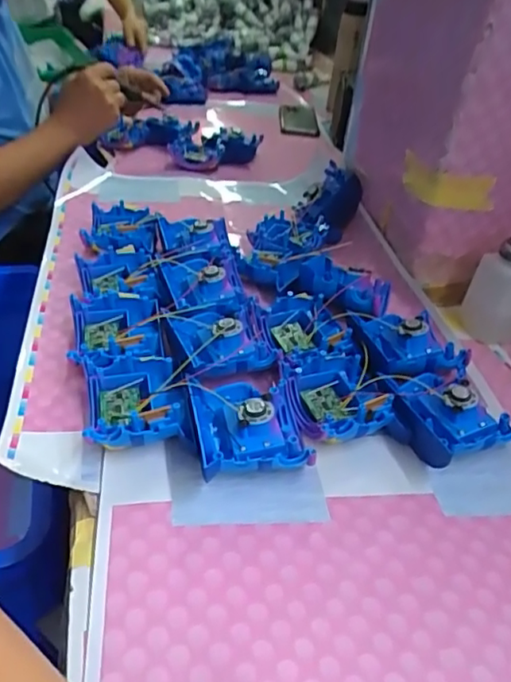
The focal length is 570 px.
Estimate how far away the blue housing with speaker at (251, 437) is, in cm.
42.5
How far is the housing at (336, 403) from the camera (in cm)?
45.7
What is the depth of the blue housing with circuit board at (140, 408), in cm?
43.6
